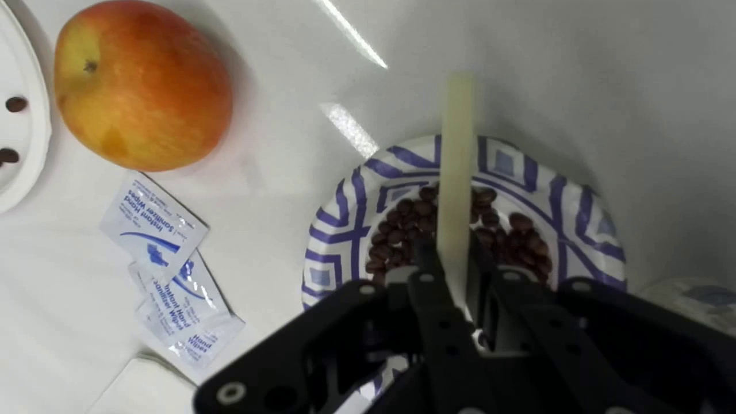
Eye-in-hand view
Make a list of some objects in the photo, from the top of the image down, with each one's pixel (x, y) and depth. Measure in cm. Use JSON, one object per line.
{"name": "brown bean", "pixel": [17, 104], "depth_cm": 25.3}
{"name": "white paper plate", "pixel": [27, 131], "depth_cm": 25.5}
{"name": "brown bean", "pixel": [426, 194], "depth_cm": 21.6}
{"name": "brown bean", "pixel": [487, 196], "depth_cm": 20.9}
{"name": "brown bean", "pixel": [405, 206], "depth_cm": 22.1}
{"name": "brown bean", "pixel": [422, 208], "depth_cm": 22.0}
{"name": "brown bean", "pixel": [492, 218], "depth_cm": 21.6}
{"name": "brown bean", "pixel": [519, 221], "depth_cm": 21.1}
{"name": "hand sanitizer wipe packet", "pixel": [157, 231], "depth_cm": 26.1}
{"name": "blue patterned paper bowl", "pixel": [580, 236], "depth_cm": 19.0}
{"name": "brown bean", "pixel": [395, 236], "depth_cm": 22.6}
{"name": "brown bean", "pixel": [541, 248], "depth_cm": 21.0}
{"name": "brown bean", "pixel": [381, 252], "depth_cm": 23.0}
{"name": "brown bean", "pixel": [544, 265], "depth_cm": 21.2}
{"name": "brown bean", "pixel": [371, 267], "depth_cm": 23.3}
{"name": "hand sanitizer wipe packet", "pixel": [175, 308], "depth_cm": 27.1}

